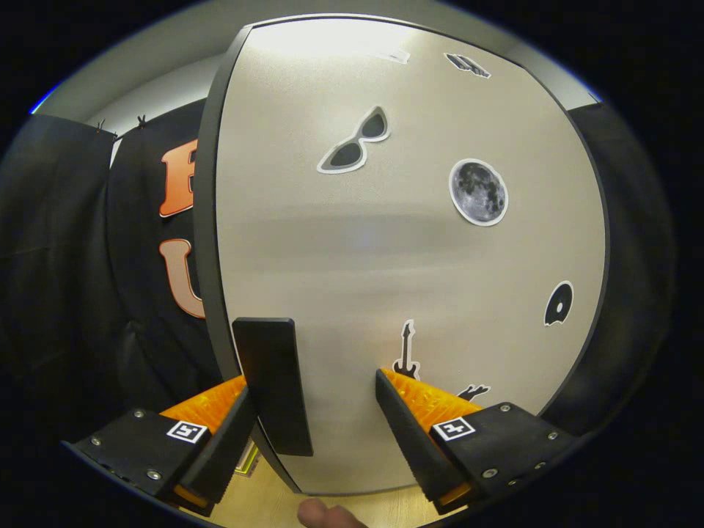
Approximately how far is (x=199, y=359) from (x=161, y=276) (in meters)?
0.307

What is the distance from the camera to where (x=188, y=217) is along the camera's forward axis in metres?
0.518

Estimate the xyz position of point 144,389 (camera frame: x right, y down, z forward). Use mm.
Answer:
(-689, 488, 466)

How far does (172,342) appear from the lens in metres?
0.555

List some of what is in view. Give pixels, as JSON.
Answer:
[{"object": "black handle", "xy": [273, 381]}, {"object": "shoe cabinet door", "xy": [405, 242]}]

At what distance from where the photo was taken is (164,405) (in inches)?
17.87

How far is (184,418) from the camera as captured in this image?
0.214ft

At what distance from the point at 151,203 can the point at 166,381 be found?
26.28 inches

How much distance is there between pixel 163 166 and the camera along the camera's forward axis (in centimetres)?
51.0

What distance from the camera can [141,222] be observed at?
51.5 centimetres

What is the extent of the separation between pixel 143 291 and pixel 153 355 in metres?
0.246

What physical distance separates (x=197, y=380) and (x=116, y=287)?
44.5cm

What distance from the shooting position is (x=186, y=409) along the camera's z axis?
73mm

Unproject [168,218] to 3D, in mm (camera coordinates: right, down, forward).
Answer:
(-507, -155, 519)

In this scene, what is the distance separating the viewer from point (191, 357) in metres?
0.553
